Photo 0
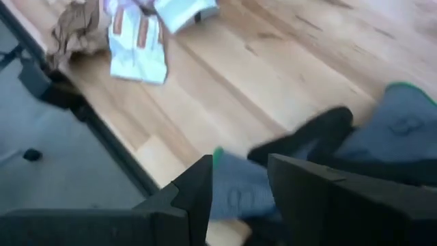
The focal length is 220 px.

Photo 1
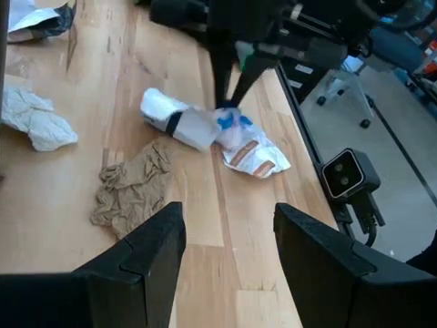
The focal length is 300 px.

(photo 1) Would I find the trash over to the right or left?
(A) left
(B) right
A
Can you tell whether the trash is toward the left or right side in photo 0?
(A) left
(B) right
A
